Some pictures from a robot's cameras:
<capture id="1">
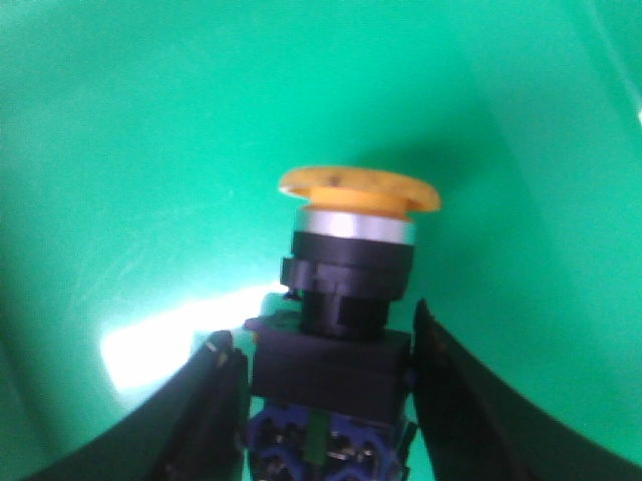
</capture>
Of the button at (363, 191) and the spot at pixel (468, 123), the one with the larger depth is the spot at pixel (468, 123).
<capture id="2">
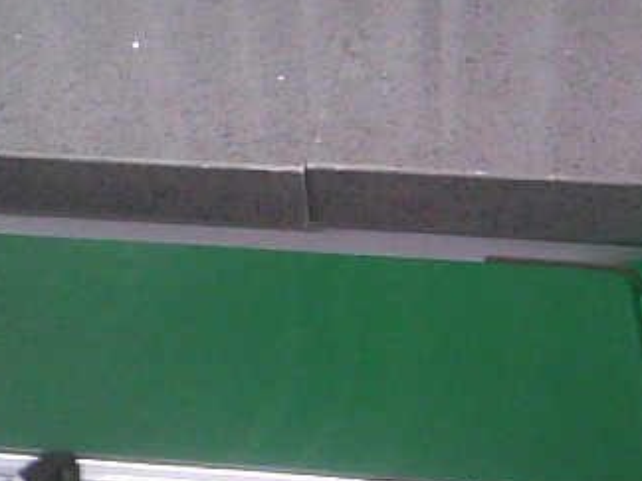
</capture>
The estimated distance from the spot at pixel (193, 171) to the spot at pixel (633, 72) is 292 mm.
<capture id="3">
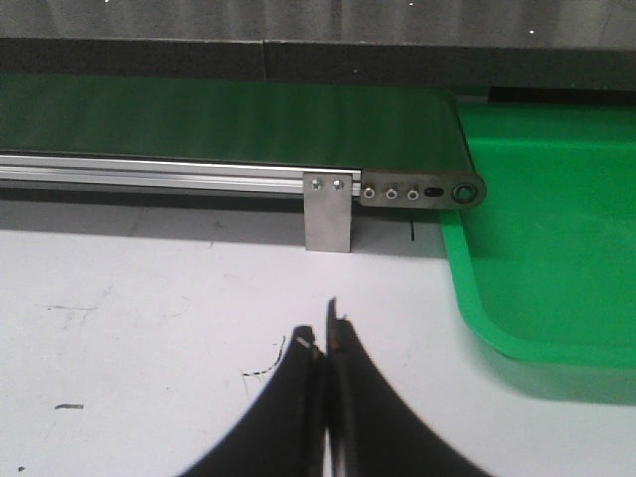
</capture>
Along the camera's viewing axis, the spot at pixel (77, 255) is 365 mm out.
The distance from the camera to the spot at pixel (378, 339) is 300 mm.
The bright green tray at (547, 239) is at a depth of 370 mm.
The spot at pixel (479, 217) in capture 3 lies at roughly 397 mm from the camera.
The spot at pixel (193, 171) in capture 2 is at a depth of 552 mm.
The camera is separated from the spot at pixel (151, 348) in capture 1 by 154 mm.
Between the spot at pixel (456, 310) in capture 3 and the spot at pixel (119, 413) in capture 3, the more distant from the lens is the spot at pixel (456, 310) in capture 3.
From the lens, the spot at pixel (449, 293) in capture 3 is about 330 mm away.
